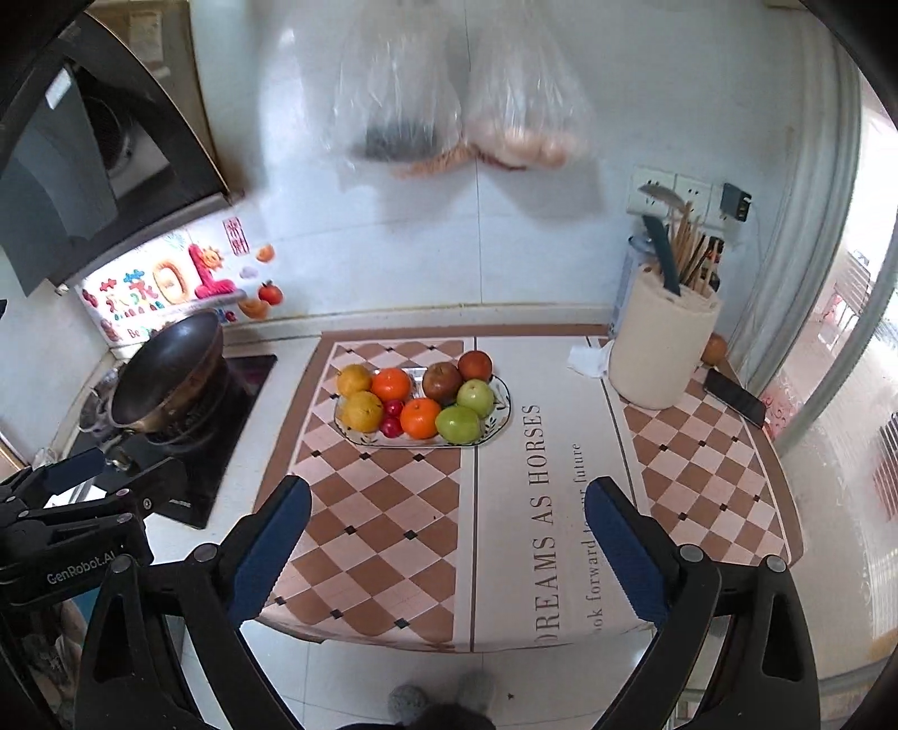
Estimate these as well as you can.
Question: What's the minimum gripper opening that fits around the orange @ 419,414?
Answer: Somewhere near 51 mm.

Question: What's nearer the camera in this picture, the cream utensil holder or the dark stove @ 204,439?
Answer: It's the cream utensil holder.

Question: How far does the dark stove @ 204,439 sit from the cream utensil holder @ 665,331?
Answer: Estimated: 807 mm.

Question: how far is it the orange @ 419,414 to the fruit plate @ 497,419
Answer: I'd say 119 mm.

